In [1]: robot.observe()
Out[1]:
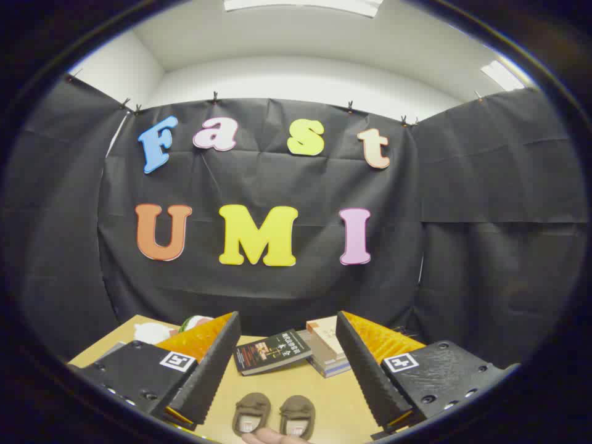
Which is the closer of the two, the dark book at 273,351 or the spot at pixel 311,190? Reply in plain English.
Of the dark book at 273,351 and the spot at pixel 311,190, the shallower in depth is the dark book at 273,351.

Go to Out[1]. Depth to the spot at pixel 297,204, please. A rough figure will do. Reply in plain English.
The camera sees the spot at pixel 297,204 at a depth of 968 millimeters.

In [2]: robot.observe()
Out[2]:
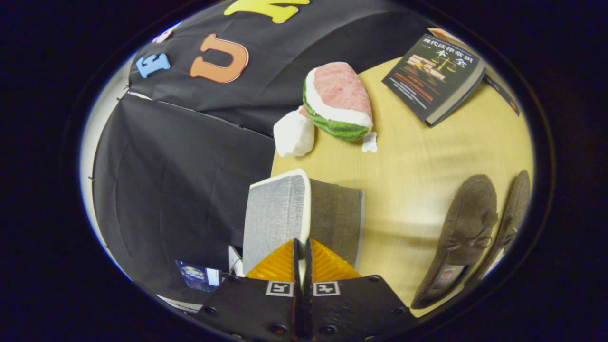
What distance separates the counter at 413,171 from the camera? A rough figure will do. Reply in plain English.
Seen from the camera, the counter at 413,171 lies at a depth of 234 millimeters.

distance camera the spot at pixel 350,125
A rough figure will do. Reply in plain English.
From the lens, the spot at pixel 350,125 is about 272 millimeters away.

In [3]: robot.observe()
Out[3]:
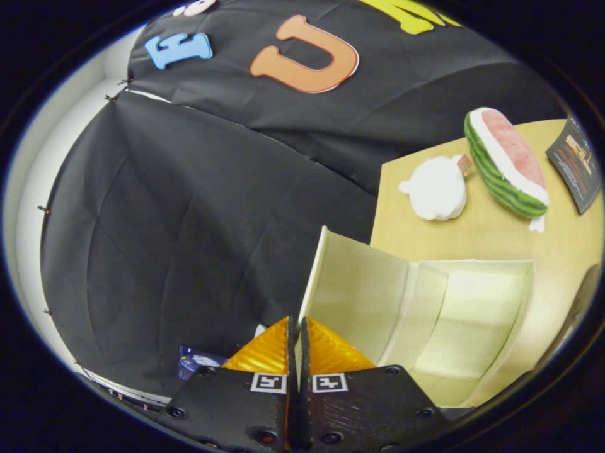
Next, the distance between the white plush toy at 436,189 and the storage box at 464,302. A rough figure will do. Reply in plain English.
As the crow flies, the white plush toy at 436,189 to the storage box at 464,302 is 281 millimeters.

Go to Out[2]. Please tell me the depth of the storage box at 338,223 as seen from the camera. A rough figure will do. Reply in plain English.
Relative to the camera, the storage box at 338,223 sits at a depth of 216 millimeters.

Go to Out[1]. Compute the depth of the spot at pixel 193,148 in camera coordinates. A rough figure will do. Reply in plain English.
The image puts the spot at pixel 193,148 at a depth of 932 millimeters.

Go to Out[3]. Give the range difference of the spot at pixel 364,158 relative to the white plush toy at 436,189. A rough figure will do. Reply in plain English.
The spot at pixel 364,158 is more remote from the camera than the white plush toy at 436,189 by 452 millimeters.

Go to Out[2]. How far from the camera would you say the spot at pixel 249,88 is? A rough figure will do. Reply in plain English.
The depth of the spot at pixel 249,88 is 621 millimeters.

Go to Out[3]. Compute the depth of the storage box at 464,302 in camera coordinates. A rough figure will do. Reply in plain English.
Along the camera's viewing axis, the storage box at 464,302 is 267 millimeters out.

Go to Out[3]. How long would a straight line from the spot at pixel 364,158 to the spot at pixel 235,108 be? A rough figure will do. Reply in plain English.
Measured point to point, the spot at pixel 364,158 and the spot at pixel 235,108 are 631 millimeters apart.

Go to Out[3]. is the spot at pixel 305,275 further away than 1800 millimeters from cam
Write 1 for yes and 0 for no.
0

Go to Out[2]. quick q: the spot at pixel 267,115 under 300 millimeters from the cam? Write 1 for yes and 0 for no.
0

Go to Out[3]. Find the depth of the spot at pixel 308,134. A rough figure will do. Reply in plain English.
Measured from the camera, the spot at pixel 308,134 is 782 millimeters away.

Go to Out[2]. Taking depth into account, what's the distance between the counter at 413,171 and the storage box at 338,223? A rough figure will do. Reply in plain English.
From the counter at 413,171 to the storage box at 338,223 it is 175 millimeters.

